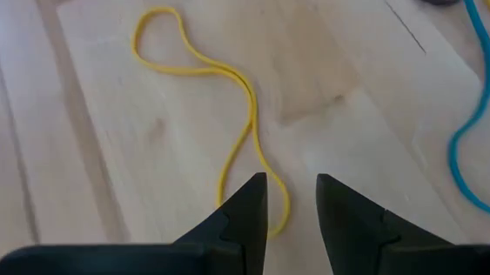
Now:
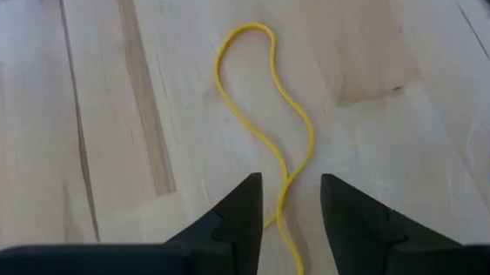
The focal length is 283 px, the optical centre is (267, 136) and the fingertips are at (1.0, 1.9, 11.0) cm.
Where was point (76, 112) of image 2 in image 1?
[20, 172]
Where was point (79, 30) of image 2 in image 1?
[17, 86]
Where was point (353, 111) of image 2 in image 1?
[298, 128]
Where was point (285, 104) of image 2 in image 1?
[230, 130]
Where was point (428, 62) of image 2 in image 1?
[366, 65]
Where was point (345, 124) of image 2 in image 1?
[291, 142]
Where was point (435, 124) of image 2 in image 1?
[381, 127]
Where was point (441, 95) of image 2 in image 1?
[383, 97]
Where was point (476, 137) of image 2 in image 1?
[424, 136]
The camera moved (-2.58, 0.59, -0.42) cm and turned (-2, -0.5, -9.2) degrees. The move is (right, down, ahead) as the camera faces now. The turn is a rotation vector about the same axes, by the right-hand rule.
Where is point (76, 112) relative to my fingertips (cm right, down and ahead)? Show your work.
Match in image 1: (20, 172)
Lens distortion: small
With the camera's turn undone = (20, 172) rotated by (2, 0.5, 9.2) degrees = (23, 122)
Parallax in x = 23 - 76 = -53 px
Pixels from centre = 23 - 267 = -244 px
Depth = (focal length × move right - pixels from centre × move ahead) / parallax = (283 × (-2.58) - (-244) × (-0.42)) / (-53) = (-730.14 - 102.48) / (-53) = -832.62 / (-53) = 15.7 cm
Right of the camera = (x - centre x) × depth / focal length = (76 - 267) × 15.7 / 283 = -10.6 cm
Down from the camera = (y - centre y) × depth / focal length = (112 - 136) × 15.7 / 283 = -1.3 cm
Offset = (right, down, depth) - fingertips = (-10.6, -1.3, 15.7) - (1.0, 1.9, 11.0) = (-11.6, -3.2, 4.7) cm
If I closed now, would that point be between the fingertips? no
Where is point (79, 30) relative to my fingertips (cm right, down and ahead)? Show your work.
Match in image 1: (17, 86)
Lens distortion: small
With the camera's turn undone = (17, 86) rotated by (2, 0.5, 9.2) degrees = (31, 37)
Parallax in x = 31 - 79 = -48 px
Pixels from centre = 31 - 267 = -236 px
Depth = (focal length × move right - pixels from centre × move ahead) / parallax = (283 × (-2.58) - (-236) × (-0.42)) / (-48) = (-730.14 - 99.12) / (-48) = -829.26 / (-48) = 17.3 cm
Right of the camera ≈ -11.6 cm
Down from the camera ≈ -6.6 cm
Offset = (right, down, depth) - fingertips = (-11.6, -6.6, 17.3) - (1.0, 1.9, 11.0) = (-12.6, -8.5, 6.3) cm
If I closed now, would that point be between the fingertips? no
